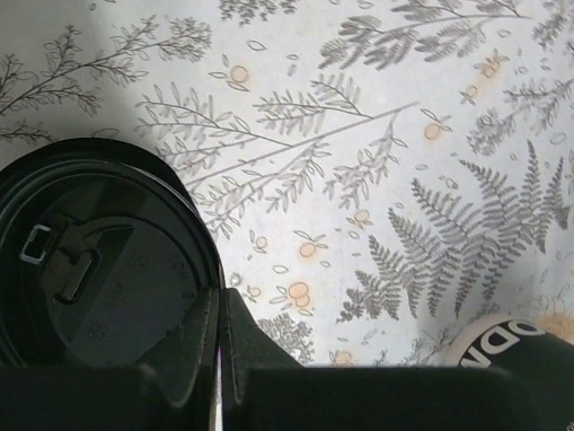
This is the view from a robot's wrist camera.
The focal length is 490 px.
The spot at pixel column 107, row 137 vs the spot at pixel column 42, row 332, which is nearer the lens?
=> the spot at pixel column 42, row 332
Check which of the spot at pixel column 252, row 166 and the spot at pixel column 496, row 263 is farther from the camera.
=> the spot at pixel column 496, row 263
Which one's further back, the spot at pixel column 88, row 78 or the spot at pixel column 423, row 93?
=> the spot at pixel column 423, row 93
